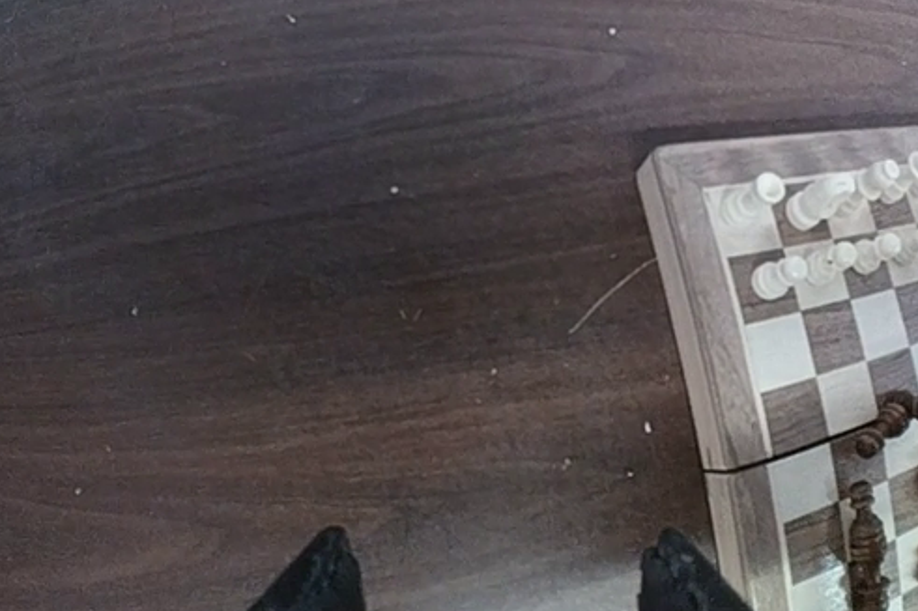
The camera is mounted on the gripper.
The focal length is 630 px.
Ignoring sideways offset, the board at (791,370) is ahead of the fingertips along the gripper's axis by 5.5 inches.
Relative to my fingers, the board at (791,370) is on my right.
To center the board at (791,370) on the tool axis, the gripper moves 4.9 inches to the right and 2.7 inches down.
